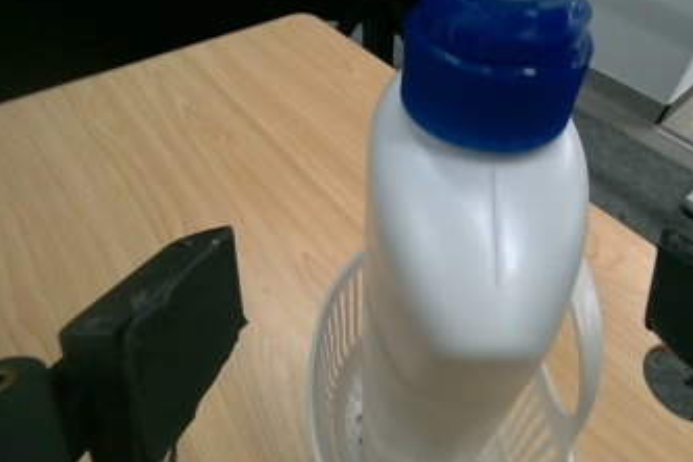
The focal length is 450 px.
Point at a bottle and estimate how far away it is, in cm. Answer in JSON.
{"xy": [475, 221], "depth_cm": 8.5}
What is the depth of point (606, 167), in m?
1.289
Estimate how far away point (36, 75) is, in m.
0.810
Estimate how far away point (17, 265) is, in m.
0.308
